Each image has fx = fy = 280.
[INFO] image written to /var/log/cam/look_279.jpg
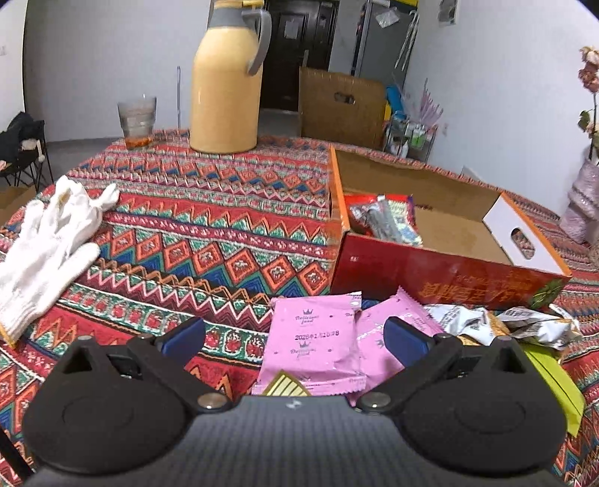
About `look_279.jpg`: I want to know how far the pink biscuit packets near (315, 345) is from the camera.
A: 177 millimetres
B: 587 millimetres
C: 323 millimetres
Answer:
A
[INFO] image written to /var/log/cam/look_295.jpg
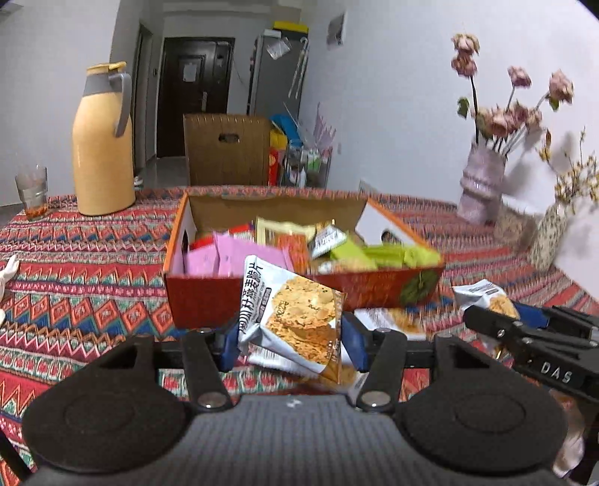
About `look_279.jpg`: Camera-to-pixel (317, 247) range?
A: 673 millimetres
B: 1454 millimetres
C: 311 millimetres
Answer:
C
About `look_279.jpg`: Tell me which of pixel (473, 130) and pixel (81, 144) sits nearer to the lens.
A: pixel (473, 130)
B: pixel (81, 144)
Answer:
A
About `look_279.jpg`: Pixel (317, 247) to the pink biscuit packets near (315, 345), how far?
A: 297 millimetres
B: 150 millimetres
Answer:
B
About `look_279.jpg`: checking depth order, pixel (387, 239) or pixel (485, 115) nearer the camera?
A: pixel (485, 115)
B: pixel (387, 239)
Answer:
B
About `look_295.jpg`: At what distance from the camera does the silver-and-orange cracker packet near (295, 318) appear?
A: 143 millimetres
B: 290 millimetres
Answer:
A
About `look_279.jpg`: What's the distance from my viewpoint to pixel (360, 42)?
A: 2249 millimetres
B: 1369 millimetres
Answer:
A
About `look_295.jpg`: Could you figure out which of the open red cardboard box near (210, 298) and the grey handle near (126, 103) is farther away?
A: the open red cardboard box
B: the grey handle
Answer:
B
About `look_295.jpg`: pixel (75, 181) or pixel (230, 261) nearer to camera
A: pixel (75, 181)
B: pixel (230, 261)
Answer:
B
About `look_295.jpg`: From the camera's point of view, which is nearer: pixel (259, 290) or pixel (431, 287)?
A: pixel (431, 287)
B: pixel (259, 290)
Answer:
B
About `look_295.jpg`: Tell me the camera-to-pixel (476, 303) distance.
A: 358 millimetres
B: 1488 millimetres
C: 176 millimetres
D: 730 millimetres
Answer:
C
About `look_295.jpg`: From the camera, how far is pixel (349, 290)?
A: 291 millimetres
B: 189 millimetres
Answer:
A
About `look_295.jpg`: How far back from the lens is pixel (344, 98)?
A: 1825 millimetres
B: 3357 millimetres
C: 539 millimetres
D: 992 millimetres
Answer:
A
